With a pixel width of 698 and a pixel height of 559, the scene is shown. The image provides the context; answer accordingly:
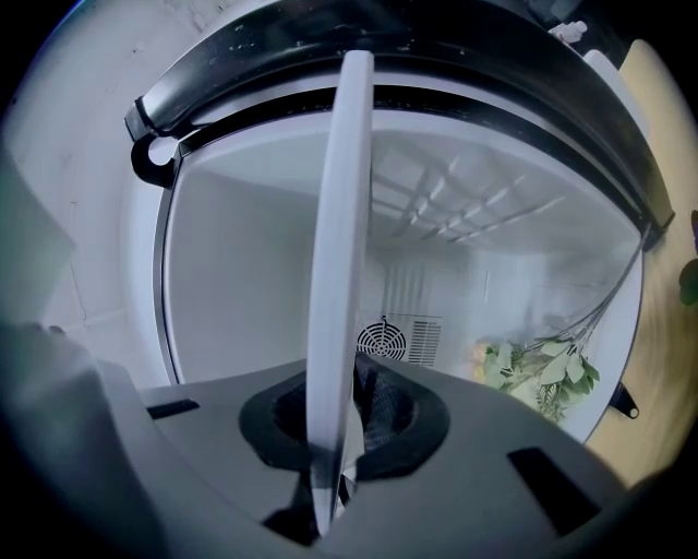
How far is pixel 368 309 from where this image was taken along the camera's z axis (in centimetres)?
23.4

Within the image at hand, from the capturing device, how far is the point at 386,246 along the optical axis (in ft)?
0.743

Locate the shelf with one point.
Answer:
(337, 262)

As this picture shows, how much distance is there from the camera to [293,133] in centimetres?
6.9

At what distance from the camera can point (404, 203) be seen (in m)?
0.125

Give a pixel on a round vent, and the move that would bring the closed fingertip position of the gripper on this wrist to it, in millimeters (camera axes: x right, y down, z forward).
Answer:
[384, 337], offset (59, 39, 126)

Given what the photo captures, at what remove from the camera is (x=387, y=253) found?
227 mm

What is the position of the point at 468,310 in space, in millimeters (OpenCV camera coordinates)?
(186, 55, 223)

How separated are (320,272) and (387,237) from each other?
0.190 metres

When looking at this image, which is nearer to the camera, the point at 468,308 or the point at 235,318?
the point at 235,318

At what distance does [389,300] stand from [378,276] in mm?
38

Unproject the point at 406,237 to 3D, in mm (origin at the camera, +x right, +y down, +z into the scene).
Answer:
(78, -52, 216)

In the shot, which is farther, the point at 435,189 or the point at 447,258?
the point at 447,258

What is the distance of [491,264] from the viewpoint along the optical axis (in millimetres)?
216

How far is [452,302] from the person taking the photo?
0.225m

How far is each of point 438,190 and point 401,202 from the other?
0.030 m

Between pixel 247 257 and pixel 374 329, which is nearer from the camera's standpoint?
pixel 247 257

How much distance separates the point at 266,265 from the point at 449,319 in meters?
0.262

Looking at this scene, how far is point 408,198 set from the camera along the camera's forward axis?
117mm
